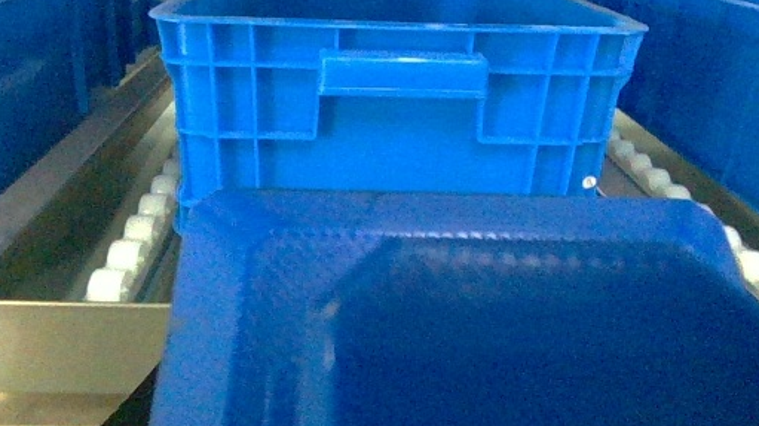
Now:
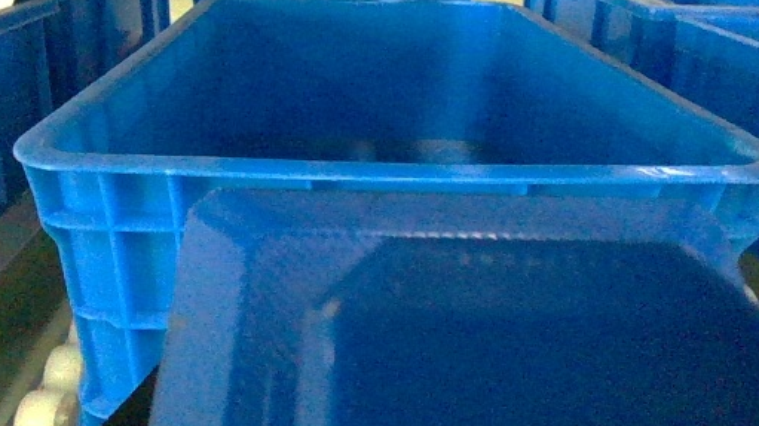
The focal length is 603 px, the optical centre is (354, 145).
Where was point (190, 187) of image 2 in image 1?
[262, 36]
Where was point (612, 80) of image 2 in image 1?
[553, 1]
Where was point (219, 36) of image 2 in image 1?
out of view
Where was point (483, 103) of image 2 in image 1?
hidden
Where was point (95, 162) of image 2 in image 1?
[204, 17]
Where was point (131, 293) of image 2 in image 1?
[219, 112]
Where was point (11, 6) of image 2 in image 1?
out of view
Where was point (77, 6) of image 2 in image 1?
out of view
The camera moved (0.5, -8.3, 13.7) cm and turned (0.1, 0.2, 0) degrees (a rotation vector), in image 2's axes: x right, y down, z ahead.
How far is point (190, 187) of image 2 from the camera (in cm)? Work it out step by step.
Match in image 1: (262, 36)
Lens distortion: small
Corrected for the turn = (262, 36) rotated by (-0.1, -0.2, 0) degrees = (260, 37)
Parallax in y = 37 − 187 = -150 px
Pixels from centre = 37 − 145 = -108 px
Depth = (focal length × move down − pixels from centre × move ahead) / parallax = (603 × (-8.3) − (-108) × 13.7) / (-150) = (-5004.9 − (-1479.6)) / (-150) = -3525.3 / (-150) = 23.5 cm
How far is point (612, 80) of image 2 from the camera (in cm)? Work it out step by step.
Match in image 1: (553, 1)
Lens distortion: small
Corrected for the turn = (553, 1) rotated by (-0.1, -0.2, 0) degrees = (551, 2)
Parallax in y = 2 − 80 = -78 px
Pixels from centre = 2 − 145 = -143 px
Depth = (focal length × move down − pixels from centre × move ahead) / parallax = (603 × (-8.3) − (-143) × 13.7) / (-78) = (-5004.9 − (-1959.1)) / (-78) = -3045.8 / (-78) = 39.0 cm
